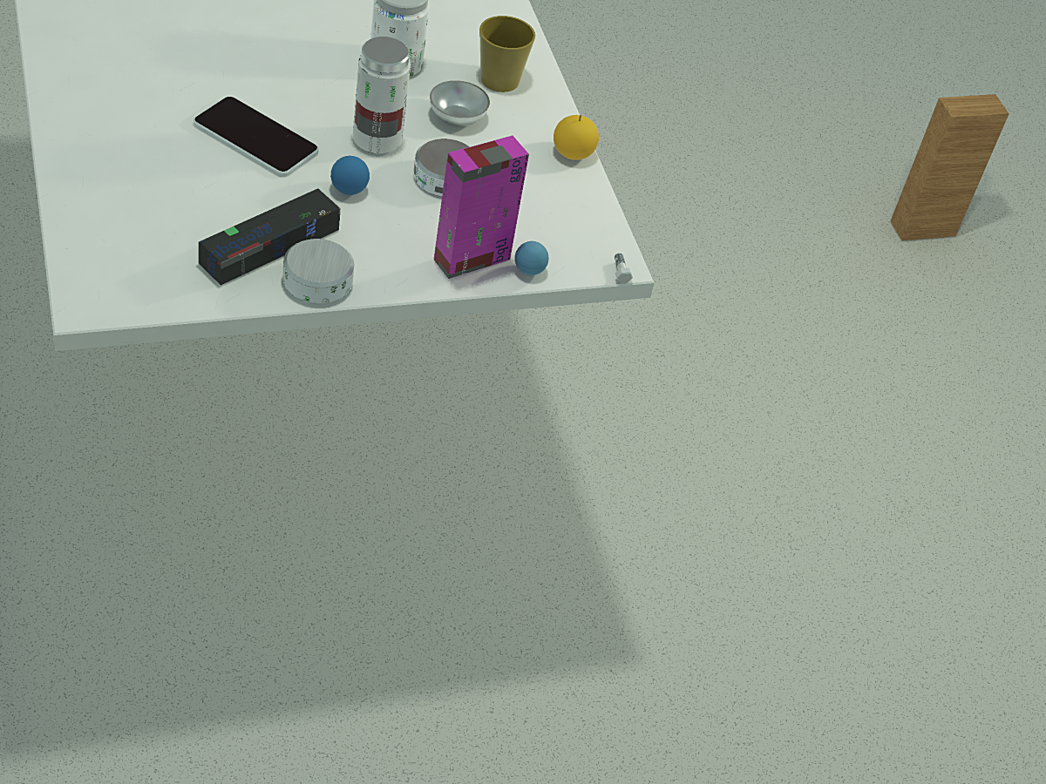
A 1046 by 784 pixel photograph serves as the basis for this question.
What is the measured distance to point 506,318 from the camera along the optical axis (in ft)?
10.264

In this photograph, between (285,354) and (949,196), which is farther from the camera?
(949,196)

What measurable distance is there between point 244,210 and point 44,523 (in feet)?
2.625

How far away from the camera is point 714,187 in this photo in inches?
136.68

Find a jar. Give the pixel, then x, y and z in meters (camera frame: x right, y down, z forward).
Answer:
(381,95), at (-0.181, -0.379, 2.168)

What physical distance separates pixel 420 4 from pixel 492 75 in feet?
0.472

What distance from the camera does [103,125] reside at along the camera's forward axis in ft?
7.246

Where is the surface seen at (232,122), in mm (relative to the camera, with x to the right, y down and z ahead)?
(-383, -356, 2235)

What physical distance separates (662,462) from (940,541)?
49.3 centimetres

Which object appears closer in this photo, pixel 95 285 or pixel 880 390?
pixel 95 285

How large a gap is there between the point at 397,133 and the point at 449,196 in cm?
23.8

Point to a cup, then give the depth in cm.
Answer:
(504, 51), 231.1 cm

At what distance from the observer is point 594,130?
89.22 inches

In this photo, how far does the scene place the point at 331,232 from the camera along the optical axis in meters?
2.125

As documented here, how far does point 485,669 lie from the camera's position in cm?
260.0

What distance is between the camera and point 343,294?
2.043 m

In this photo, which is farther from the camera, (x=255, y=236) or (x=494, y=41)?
(x=494, y=41)

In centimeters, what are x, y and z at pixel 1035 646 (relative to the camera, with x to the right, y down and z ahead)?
(84.0, 41.8, 277.8)

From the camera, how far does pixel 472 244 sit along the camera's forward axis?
207.7 cm
